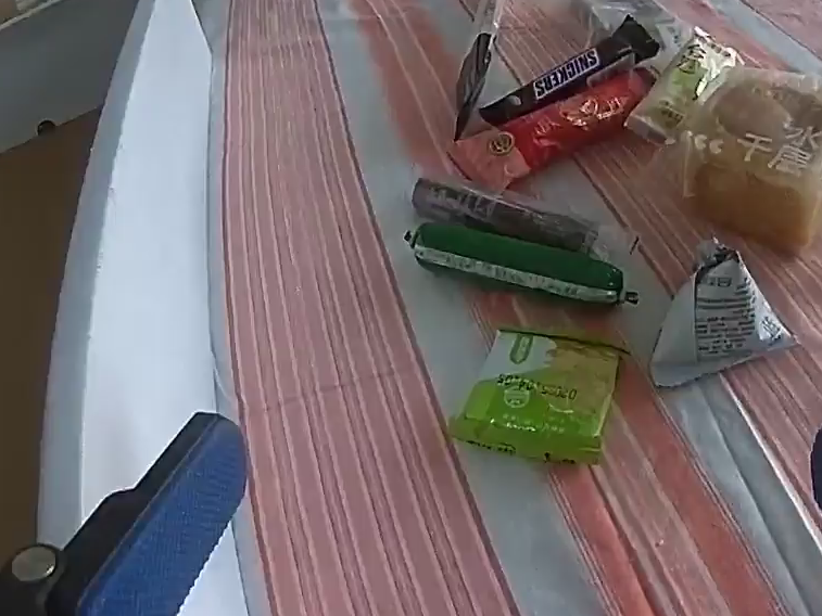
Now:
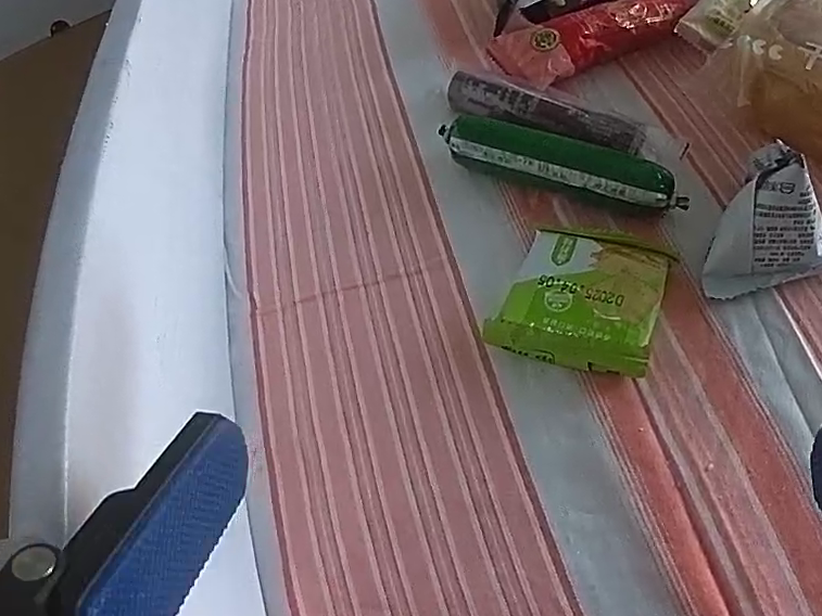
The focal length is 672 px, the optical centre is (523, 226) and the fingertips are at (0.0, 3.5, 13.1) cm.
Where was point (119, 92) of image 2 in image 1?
[109, 209]
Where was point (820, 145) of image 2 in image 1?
[764, 230]
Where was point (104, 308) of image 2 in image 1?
[109, 432]
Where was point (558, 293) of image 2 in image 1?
[516, 390]
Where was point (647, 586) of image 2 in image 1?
out of view
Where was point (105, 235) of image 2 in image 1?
[104, 358]
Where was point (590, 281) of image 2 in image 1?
[545, 378]
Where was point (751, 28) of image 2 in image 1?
[695, 121]
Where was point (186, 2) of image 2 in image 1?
[166, 109]
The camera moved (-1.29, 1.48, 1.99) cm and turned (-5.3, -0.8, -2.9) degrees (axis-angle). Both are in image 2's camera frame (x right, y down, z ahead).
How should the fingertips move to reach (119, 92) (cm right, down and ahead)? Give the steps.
In image 1: (109, 209)
Lens distortion: too large to triangulate
Estimated depth: about 17.8 cm
Right of the camera: about -12.5 cm
Down from the camera: about -4.2 cm
Offset = (right, down, depth) - fingertips = (-12.5, -4.2, 17.8) - (0.0, 3.5, 13.1) = (-12.5, -7.7, 4.7) cm
Between the fingers? no
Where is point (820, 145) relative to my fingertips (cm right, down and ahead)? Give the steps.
In image 1: (764, 230)
Lens distortion: too large to triangulate
Estimated depth: about 25.8 cm
Right of the camera: about 12.3 cm
Down from the camera: about -3.3 cm
Offset = (right, down, depth) - fingertips = (12.3, -3.3, 25.8) - (0.0, 3.5, 13.1) = (12.3, -6.8, 12.7) cm
Between the fingers? no
